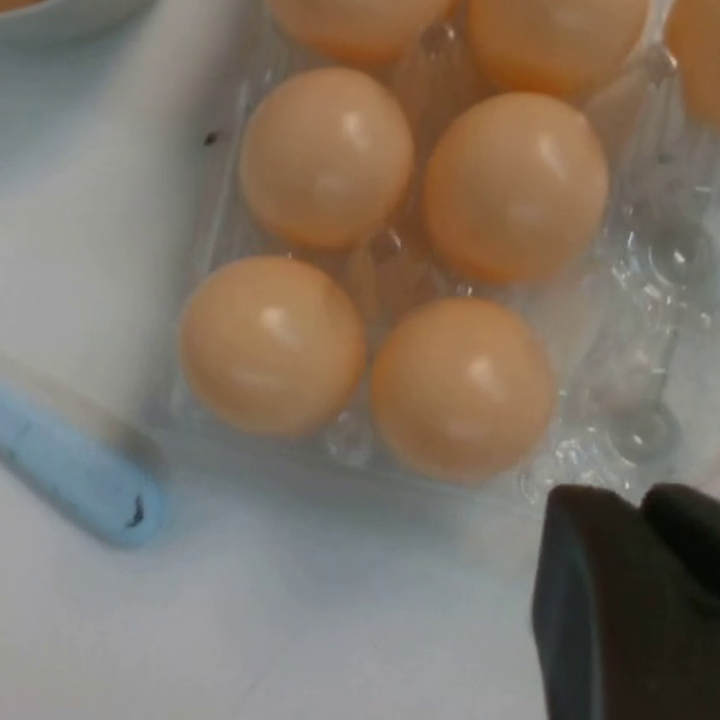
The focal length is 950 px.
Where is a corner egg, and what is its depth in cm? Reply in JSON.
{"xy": [462, 387], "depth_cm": 21.8}
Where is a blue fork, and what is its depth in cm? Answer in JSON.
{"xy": [3, 416], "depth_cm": 31.4}
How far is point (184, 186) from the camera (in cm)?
30.7
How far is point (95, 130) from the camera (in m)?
0.316
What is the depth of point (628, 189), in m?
0.271
